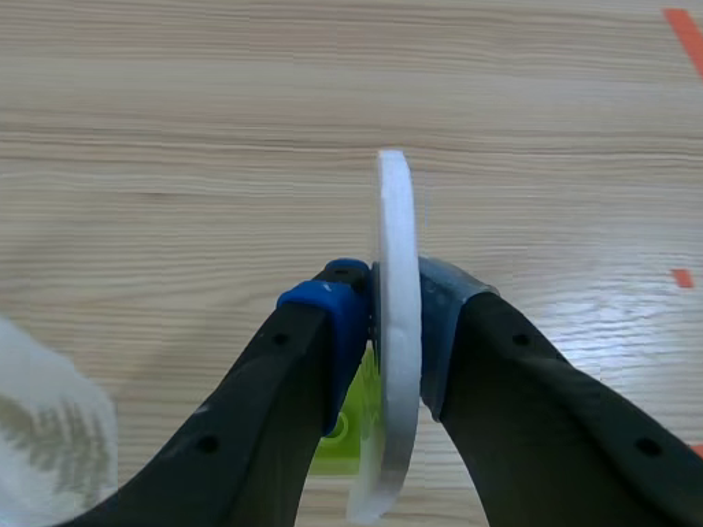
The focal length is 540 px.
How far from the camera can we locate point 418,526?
0.193 meters

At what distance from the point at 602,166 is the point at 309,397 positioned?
24.8cm

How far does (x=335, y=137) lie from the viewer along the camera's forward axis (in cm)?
29.3

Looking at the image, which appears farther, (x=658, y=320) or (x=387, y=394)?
(x=658, y=320)

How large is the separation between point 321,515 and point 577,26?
35.2cm

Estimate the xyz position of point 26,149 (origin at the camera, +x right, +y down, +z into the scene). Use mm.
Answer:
(-169, -59, 274)

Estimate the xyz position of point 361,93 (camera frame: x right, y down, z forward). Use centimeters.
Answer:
(0.5, -9.9, 31.4)

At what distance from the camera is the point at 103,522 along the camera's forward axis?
69mm

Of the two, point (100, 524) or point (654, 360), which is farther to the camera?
point (654, 360)

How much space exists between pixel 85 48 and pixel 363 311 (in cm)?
28.0

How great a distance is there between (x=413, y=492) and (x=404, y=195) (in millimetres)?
126

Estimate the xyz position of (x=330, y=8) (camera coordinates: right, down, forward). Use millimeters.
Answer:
(-14, -171, 357)

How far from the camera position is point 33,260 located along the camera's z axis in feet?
0.787

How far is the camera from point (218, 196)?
0.266 metres

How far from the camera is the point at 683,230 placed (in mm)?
278

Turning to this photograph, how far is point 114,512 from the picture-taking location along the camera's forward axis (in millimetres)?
70

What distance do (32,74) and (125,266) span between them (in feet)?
0.496

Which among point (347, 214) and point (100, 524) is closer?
point (100, 524)

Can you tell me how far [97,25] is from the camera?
0.331 metres

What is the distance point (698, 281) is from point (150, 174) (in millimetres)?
275

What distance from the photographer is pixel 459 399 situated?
0.129 metres

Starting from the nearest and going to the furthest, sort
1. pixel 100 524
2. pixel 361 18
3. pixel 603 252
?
pixel 100 524 → pixel 603 252 → pixel 361 18

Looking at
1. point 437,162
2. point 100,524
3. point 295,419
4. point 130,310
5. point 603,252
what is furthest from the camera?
point 437,162
